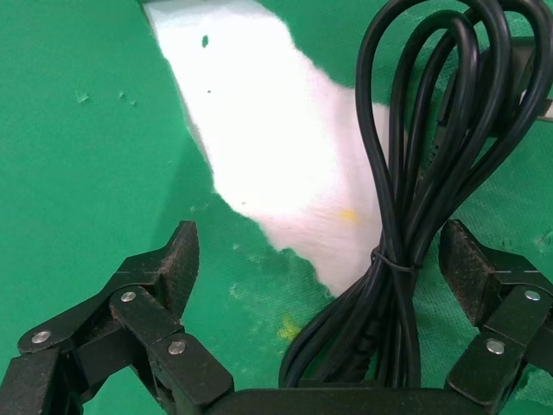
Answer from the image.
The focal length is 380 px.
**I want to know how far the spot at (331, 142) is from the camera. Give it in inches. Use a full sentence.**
The depth of the spot at (331, 142) is 6.6 in.

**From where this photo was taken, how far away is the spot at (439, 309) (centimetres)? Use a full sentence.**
The camera is separated from the spot at (439, 309) by 15.7 cm.

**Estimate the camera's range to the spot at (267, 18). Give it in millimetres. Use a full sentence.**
In camera coordinates, the spot at (267, 18) has a depth of 170 mm.

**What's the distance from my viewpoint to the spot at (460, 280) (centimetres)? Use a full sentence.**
The camera sees the spot at (460, 280) at a depth of 13.1 cm.

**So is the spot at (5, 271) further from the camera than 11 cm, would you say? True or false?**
true

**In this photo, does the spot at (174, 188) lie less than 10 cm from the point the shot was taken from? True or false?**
false

